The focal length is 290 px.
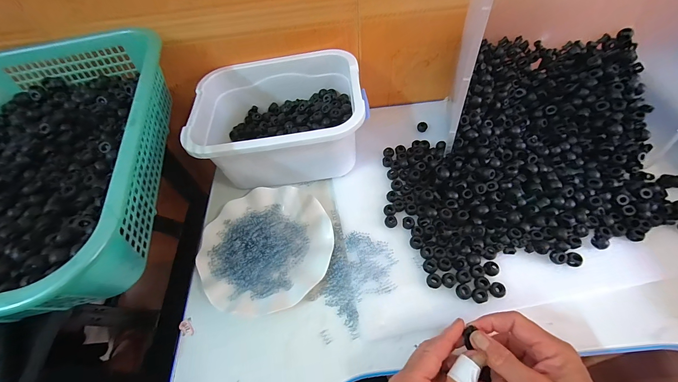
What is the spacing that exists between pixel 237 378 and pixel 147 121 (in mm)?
321

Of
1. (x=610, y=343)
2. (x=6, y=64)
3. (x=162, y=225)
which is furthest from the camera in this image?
(x=162, y=225)

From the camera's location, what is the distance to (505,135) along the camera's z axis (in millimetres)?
437

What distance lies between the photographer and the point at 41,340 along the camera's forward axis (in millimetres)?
279

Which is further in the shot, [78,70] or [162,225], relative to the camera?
[162,225]

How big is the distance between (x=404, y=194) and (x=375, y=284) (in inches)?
5.58

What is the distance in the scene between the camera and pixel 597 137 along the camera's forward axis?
0.415 metres

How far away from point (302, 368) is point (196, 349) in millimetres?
135

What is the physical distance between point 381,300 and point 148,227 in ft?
0.925

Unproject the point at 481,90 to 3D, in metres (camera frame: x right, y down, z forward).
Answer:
(0.222, -0.157, 0.447)

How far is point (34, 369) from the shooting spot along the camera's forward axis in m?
0.270

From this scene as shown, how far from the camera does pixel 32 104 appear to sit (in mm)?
398

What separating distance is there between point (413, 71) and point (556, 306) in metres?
0.415

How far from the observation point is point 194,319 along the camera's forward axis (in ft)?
1.217

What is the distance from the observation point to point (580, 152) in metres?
0.420

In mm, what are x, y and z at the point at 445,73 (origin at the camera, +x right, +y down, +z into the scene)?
(196, -216, 530)

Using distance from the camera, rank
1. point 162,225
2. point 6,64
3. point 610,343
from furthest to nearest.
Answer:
1. point 162,225
2. point 6,64
3. point 610,343

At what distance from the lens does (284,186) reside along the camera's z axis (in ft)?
1.485

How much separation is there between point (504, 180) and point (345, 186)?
228 mm

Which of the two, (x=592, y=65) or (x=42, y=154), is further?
(x=592, y=65)

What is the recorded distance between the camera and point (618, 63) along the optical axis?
0.427 metres

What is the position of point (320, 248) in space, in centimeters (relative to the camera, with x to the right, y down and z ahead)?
(-2.6, 7.9, 39.7)
